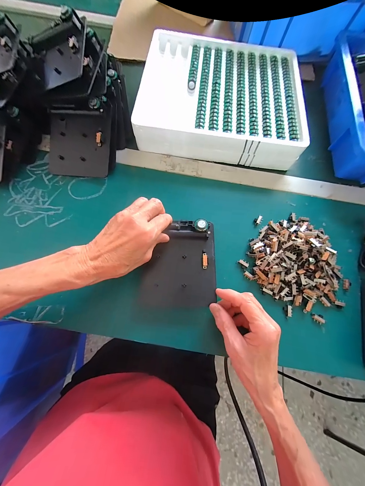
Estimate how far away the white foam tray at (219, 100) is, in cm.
38.0
